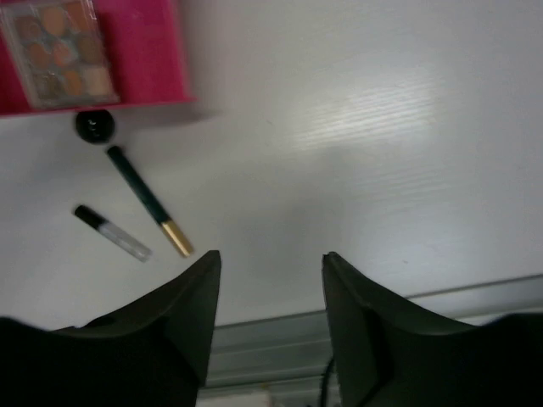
- tcp to the dark green gold-tipped stick located at 142,191 along the approach axis, how far
Measure in inches.
- The dark green gold-tipped stick located at 142,191: 5.8 in.
- Robot, how far forward along the approach axis is the tan palette located at 53,37 from your fingertips, in inches?
- About 6.9 in.
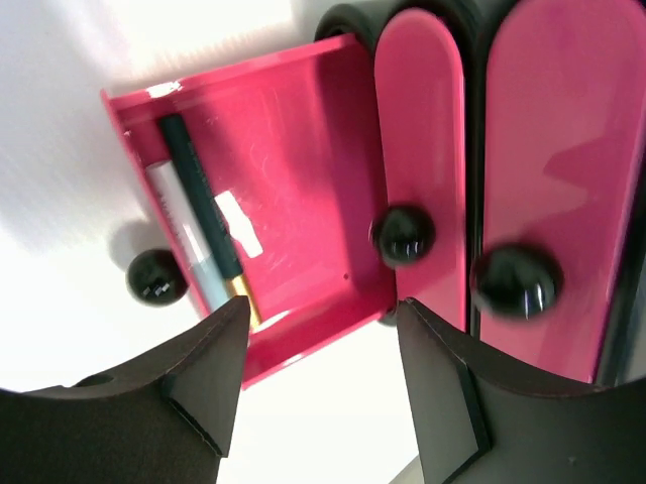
- tcp to the black knob located at 402,236 along the approach axis, how far
Measure in inches.
- The black knob located at 402,236: 1.5 in.
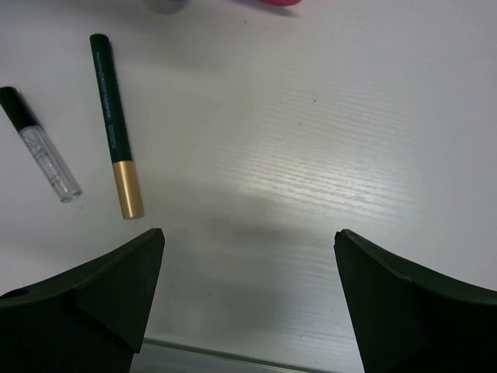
- tcp to the black cap located at 16,109 along the approach axis, how far
Measure in inches.
- The black cap located at 16,109: 3.9 in.
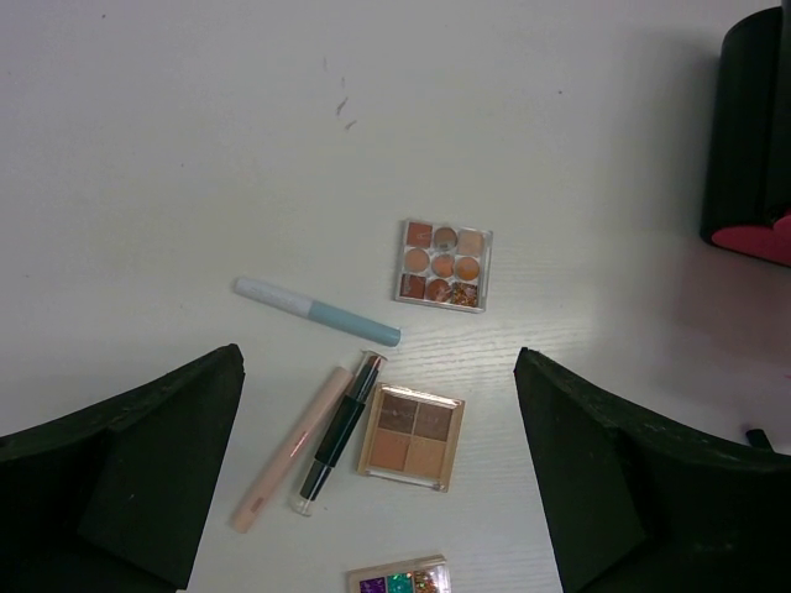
- tcp to the tan palette located at 413,425 along the approach axis, how far
Measure in inches.
- The tan palette located at 413,425: 2.9 in.
